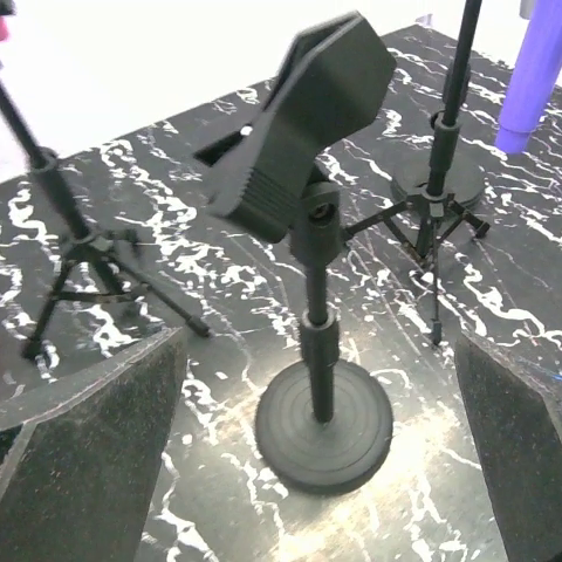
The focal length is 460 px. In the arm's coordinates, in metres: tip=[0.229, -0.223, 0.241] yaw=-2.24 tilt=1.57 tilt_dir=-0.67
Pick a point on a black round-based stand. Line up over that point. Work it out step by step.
Black round-based stand: at (323, 459)
Where the gripper would land: (324, 517)
Gap right in the image ≈ -0.001 m
Gap up in the image ≈ 0.036 m
Image right, in the arm's axes = (cos(yaw), sin(yaw)) = (cos(-2.24), sin(-2.24)) = (-0.620, -0.784)
Image up, in the arm's axes = (-sin(yaw), cos(yaw)) = (0.784, -0.620)
Move = gap right × image right + gap up × image up = -0.001 × (-0.620, -0.784) + 0.036 × (0.784, -0.620) = (0.029, -0.022) m
Goal = tip + move = (0.229, -0.223) + (0.029, -0.022) = (0.258, -0.245) m
Distance to move = √(0.029² + (-0.022)²) = 0.036 m
Lined up to begin with (within 0.02 m)? 0.036 ≥ 0.02, so no
